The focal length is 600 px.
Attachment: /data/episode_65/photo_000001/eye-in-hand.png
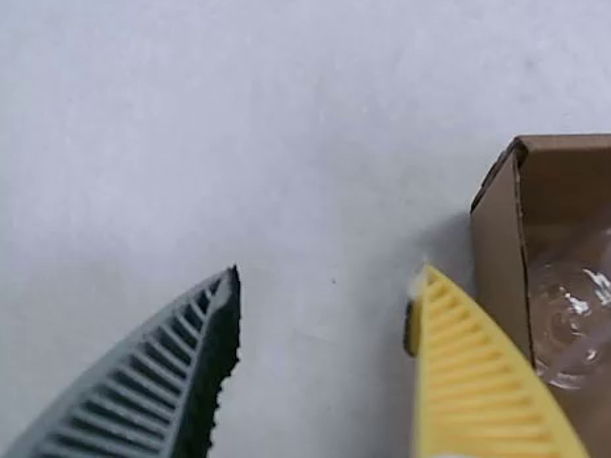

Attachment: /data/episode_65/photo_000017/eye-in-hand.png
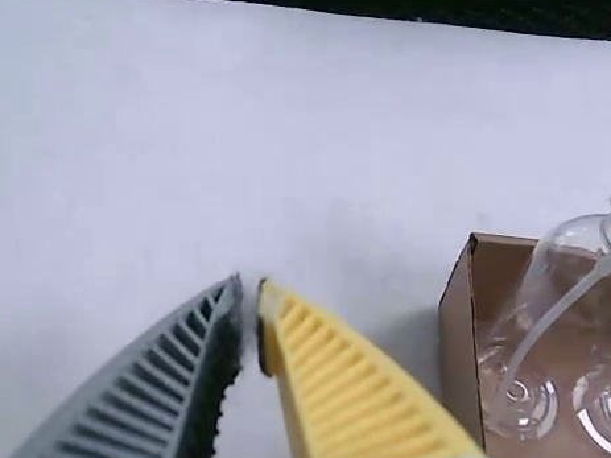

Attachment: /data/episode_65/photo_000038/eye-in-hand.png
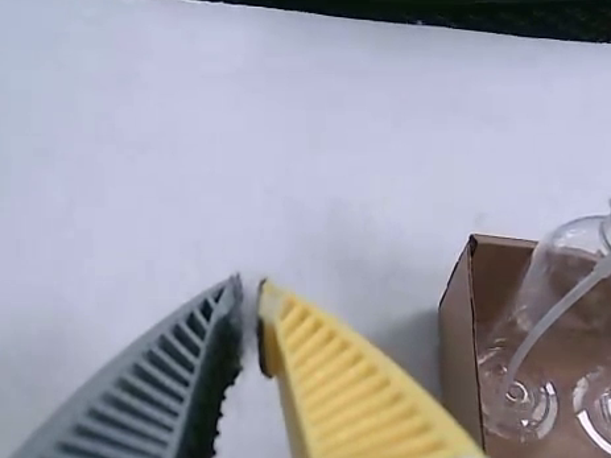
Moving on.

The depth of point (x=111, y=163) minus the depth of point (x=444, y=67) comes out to -77 mm.
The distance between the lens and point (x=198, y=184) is 299 mm.
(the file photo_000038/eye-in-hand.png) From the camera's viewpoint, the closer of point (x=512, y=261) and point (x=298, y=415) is point (x=298, y=415).
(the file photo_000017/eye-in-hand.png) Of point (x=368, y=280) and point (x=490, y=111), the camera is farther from point (x=490, y=111).
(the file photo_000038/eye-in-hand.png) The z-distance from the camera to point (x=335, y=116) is 341 mm.
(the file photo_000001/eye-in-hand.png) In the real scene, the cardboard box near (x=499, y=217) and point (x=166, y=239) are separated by 106 mm, point to point.
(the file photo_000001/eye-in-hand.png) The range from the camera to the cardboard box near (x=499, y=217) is 160 mm.
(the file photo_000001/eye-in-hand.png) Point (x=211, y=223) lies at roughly 203 mm from the camera.
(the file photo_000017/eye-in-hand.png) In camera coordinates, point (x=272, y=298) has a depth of 125 mm.
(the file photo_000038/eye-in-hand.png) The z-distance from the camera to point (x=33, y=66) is 330 mm.
